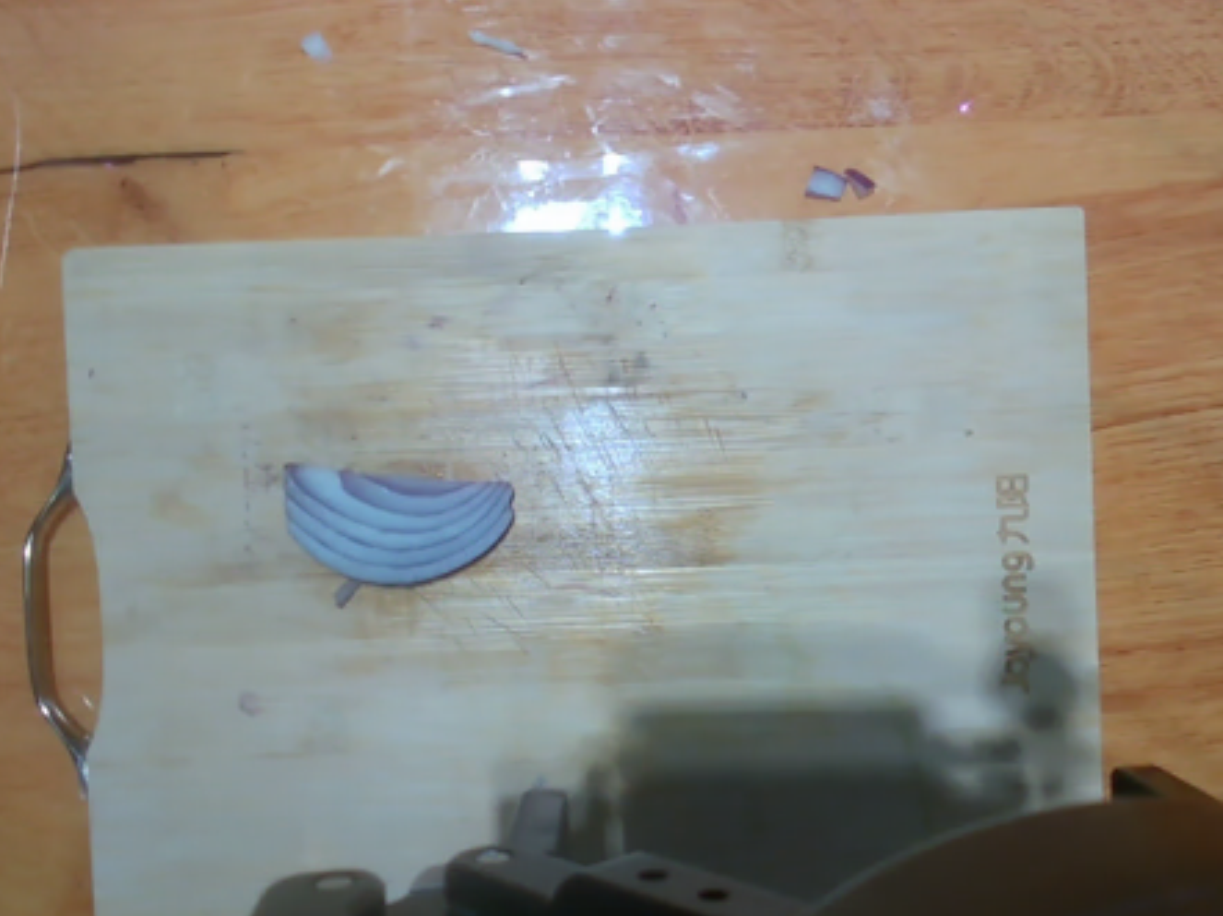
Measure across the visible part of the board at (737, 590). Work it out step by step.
Physical size ≈ 32.5 cm
Edge pixels: (103, 617), (1095, 575)
Apparent size = √((1095 - 103)² + (617 - 575)²) = 993 px
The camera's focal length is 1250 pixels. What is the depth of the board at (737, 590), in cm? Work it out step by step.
Depth = focal length × physical size / apparent size = 1250 × 32.5 / 993 = 40.9 cm
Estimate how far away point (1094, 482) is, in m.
0.419
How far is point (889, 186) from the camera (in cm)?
42.1
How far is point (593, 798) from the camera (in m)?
0.413
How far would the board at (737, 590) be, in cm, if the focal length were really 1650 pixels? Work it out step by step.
Depth = focal length × physical size / apparent size = 1650 × 32.5 / 993 = 54.0 cm
